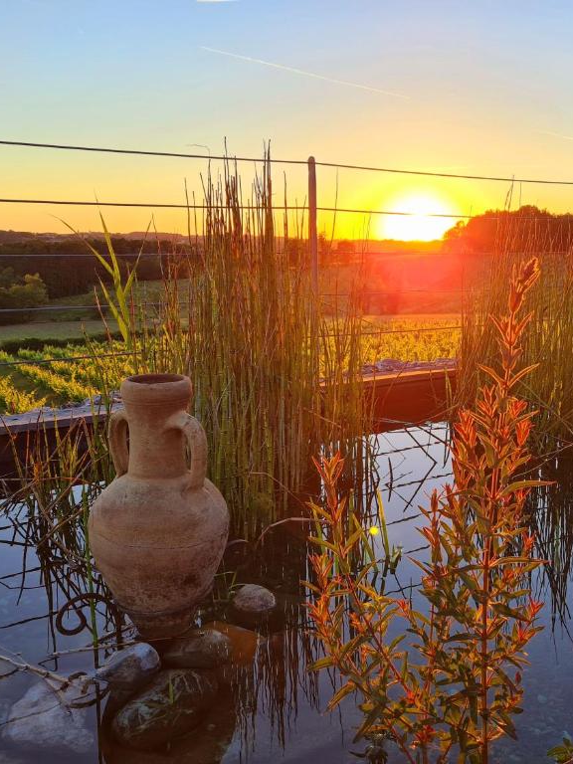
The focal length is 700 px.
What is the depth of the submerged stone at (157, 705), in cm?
129.5
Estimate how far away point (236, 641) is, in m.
1.58
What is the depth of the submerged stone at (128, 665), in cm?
141.3
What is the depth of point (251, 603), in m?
1.73
